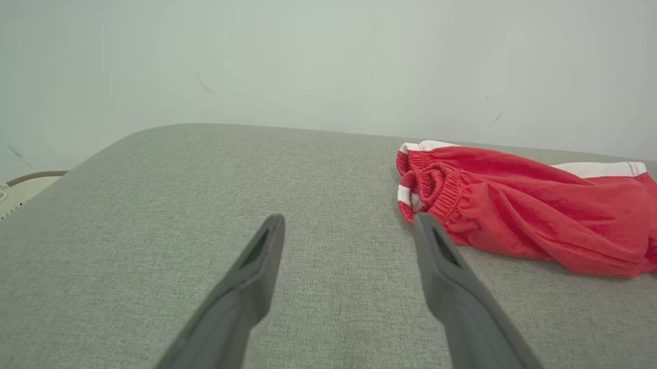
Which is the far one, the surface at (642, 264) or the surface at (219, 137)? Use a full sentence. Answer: Between the surface at (642, 264) and the surface at (219, 137), the greater distance from the camera belongs to the surface at (219, 137).
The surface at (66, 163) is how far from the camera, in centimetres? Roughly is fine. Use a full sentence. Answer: The picture puts the surface at (66, 163) at a depth of 70 cm.
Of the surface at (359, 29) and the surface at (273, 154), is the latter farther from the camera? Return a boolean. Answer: False
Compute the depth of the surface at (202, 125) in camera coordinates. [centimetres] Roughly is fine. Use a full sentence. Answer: The surface at (202, 125) appears at a camera distance of 49 cm.
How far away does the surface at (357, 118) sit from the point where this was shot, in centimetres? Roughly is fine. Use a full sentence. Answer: The range from the camera to the surface at (357, 118) is 62 cm.
